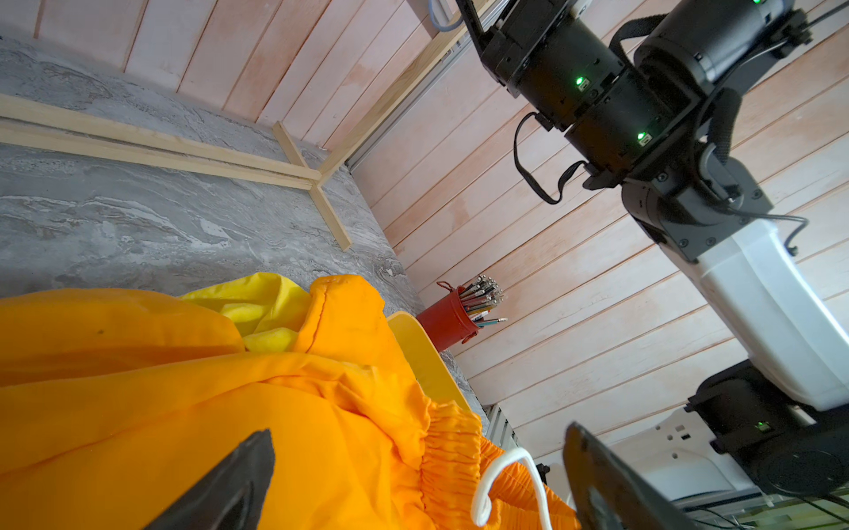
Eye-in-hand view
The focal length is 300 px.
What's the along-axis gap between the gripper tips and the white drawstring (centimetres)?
Approx. 2.4 centimetres.
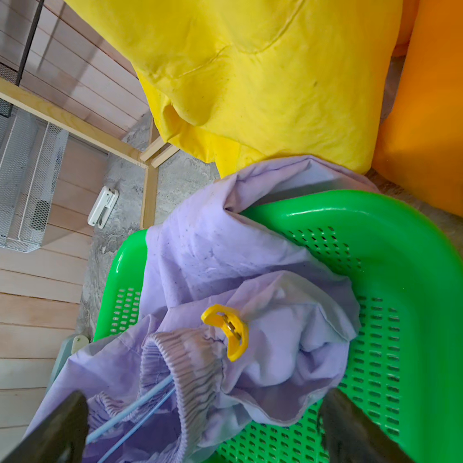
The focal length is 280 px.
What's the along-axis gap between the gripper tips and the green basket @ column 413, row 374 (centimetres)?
Approx. 7.8 centimetres.
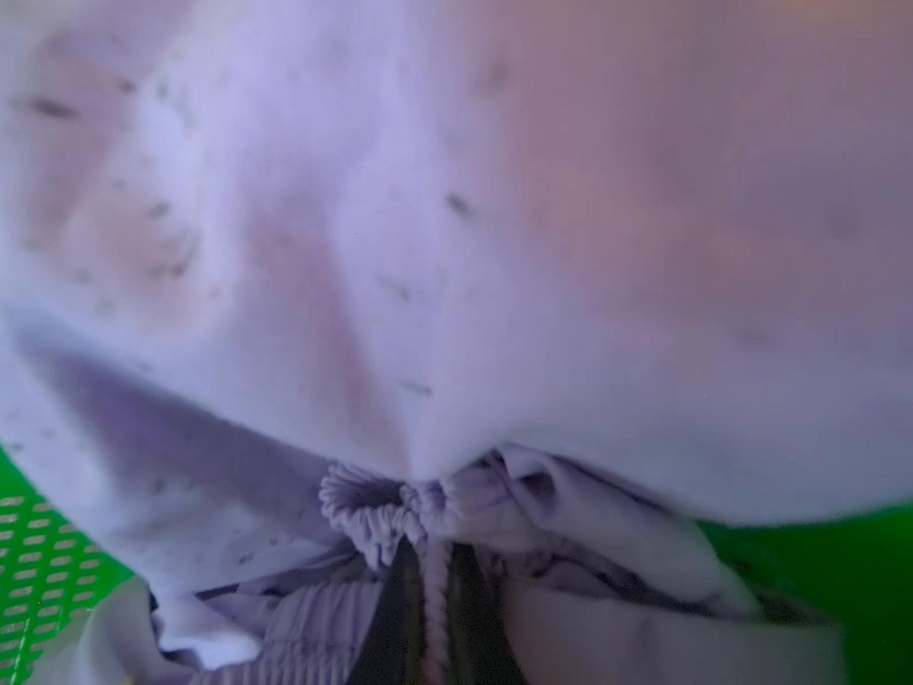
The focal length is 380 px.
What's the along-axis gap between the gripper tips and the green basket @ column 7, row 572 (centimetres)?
Approx. 5.3 centimetres.
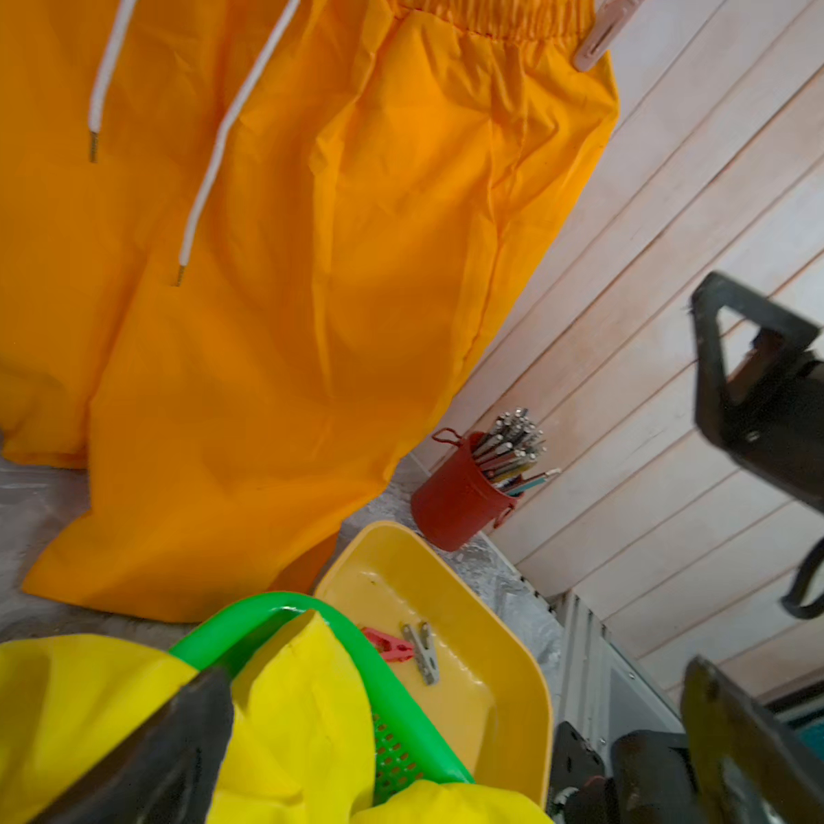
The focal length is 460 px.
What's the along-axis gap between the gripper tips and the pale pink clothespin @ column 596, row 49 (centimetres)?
Approx. 28.5 centimetres.
